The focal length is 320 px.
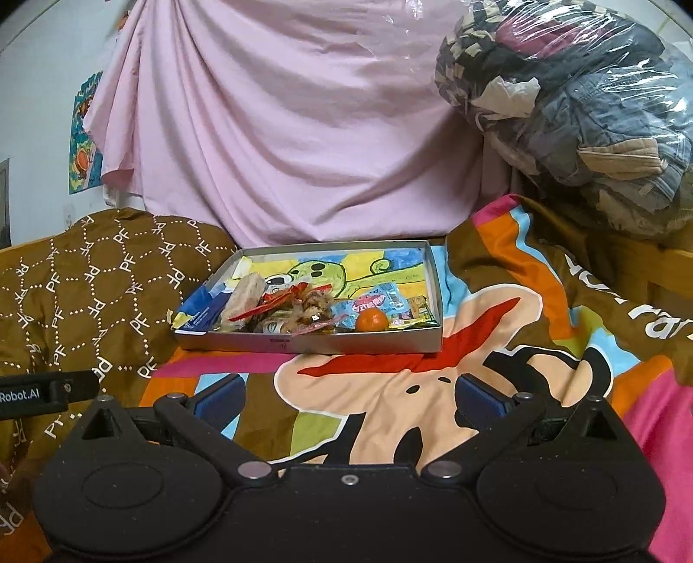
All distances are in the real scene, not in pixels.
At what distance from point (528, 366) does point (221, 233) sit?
54.8cm

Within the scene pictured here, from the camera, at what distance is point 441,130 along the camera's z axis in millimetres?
580

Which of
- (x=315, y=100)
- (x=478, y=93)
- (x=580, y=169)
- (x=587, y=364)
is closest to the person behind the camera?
(x=587, y=364)

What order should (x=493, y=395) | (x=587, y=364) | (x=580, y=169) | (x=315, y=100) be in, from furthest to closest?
1. (x=315, y=100)
2. (x=580, y=169)
3. (x=587, y=364)
4. (x=493, y=395)

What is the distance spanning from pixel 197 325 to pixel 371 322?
0.746ft

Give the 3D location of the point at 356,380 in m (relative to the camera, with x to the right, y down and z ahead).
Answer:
(0.007, 0.086, 0.336)

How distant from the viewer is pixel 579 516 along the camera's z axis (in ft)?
0.115

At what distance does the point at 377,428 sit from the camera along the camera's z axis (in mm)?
287

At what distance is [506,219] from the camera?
45.7cm

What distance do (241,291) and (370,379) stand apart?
223mm

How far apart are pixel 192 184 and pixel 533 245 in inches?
25.82

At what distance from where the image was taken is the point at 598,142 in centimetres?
28.1

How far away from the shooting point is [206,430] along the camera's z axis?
0.069m

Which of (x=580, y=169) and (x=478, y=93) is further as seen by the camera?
(x=478, y=93)

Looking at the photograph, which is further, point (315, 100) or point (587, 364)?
point (315, 100)

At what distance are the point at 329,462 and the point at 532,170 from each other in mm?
521

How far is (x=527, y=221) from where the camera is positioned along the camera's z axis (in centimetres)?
43.5

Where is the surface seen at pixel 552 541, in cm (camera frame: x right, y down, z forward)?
(3.1, 3.8, 3.2)

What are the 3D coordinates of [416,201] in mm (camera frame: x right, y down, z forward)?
(132, -193, 618)

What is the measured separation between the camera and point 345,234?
23.98 inches

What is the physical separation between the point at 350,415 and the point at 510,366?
163 mm

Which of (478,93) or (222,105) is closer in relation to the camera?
(478,93)

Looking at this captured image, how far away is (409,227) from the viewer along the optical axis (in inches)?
23.71
